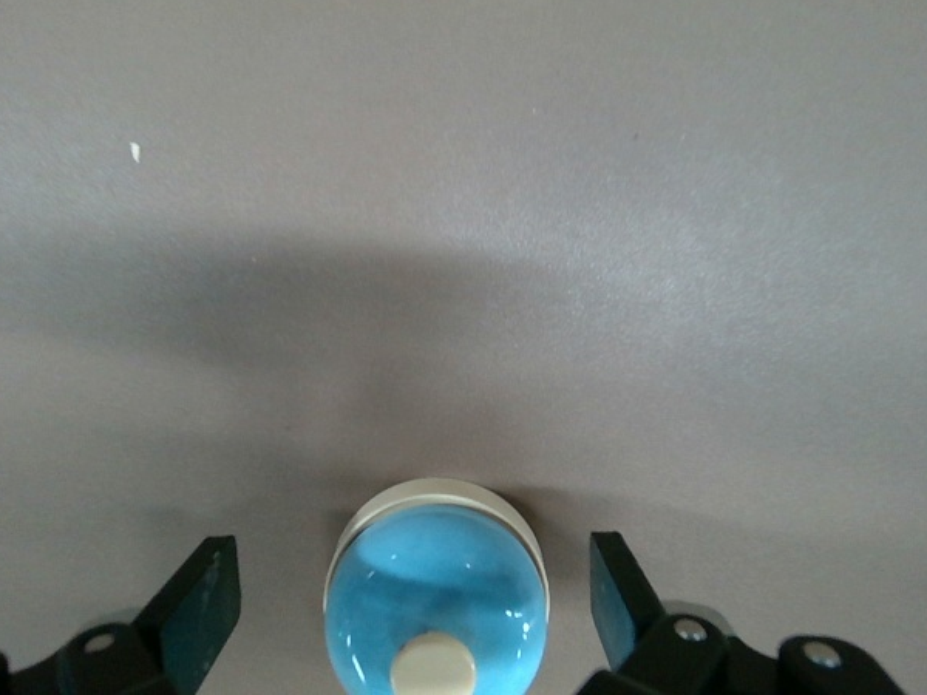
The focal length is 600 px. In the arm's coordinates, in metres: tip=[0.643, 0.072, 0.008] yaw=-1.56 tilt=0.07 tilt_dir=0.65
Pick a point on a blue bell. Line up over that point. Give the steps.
Blue bell: at (436, 604)
Going straight down, the gripper lands at: (413, 544)
Gap right in the picture: about 0.007 m
Gap up in the picture: about -0.004 m
Picture right, in the arm's axes = (cos(yaw), sin(yaw)) = (cos(-1.56), sin(-1.56)) = (0.011, -1.000)
Picture up, in the arm's axes = (-sin(yaw), cos(yaw)) = (1.000, 0.011)
Move = gap right * picture right + gap up * picture up = 0.007 * (0.011, -1.000) + (-0.004) * (1.000, 0.011) = (-0.004, -0.007) m
Target = tip + move = (0.643, 0.072) + (-0.004, -0.007) = (0.639, 0.065) m
Length of the move = sqrt((-0.004)^2 + (-0.007)^2) = 0.008 m
Lined up before the move (within 0.02 m)? 0.008 < 0.02, so yes
